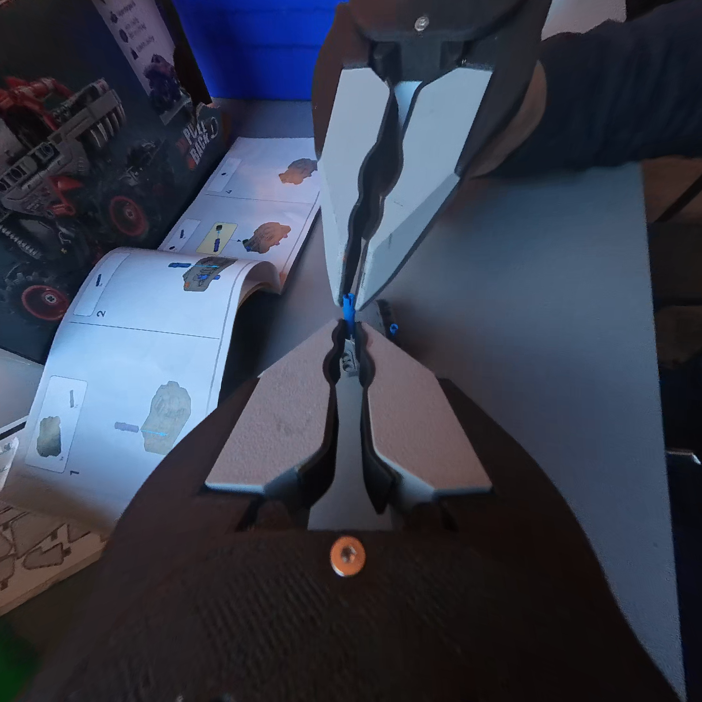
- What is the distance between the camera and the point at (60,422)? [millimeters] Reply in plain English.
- The point at (60,422) has a depth from the camera of 178 mm.
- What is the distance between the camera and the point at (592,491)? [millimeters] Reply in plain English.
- The point at (592,491) has a depth from the camera of 152 mm.
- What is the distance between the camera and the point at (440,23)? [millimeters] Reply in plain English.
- The point at (440,23) has a depth from the camera of 116 mm.
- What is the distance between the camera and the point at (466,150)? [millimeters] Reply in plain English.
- The point at (466,150) has a depth from the camera of 113 mm.
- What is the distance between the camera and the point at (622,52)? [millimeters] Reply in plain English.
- The point at (622,52) has a depth from the camera of 187 mm.
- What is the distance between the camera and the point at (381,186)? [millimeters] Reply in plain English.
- The point at (381,186) has a depth from the camera of 150 mm.
